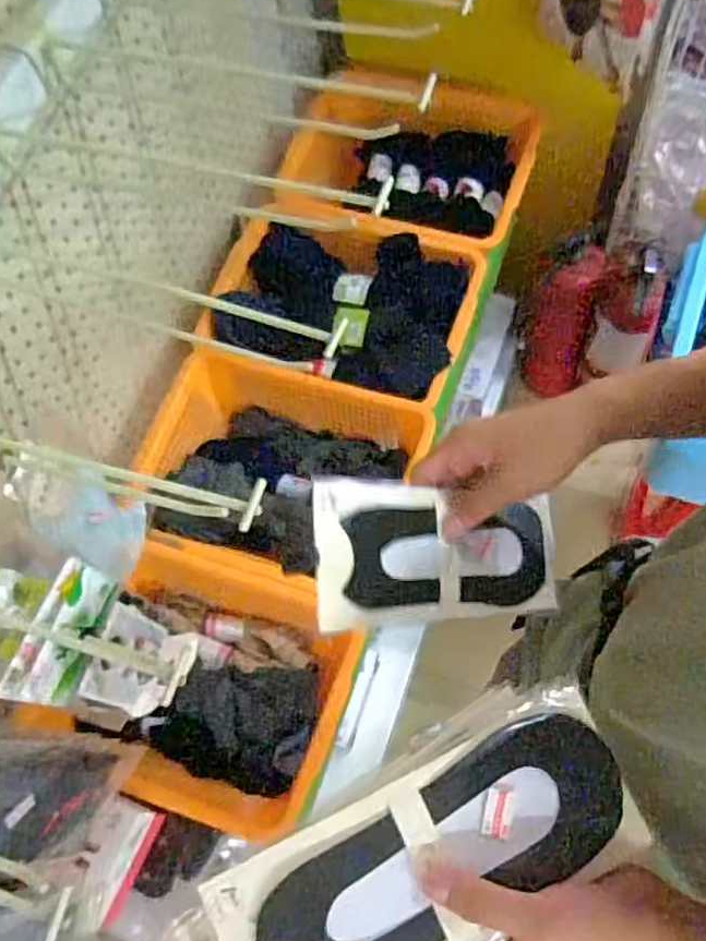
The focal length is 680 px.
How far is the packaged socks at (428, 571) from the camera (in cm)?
48.7
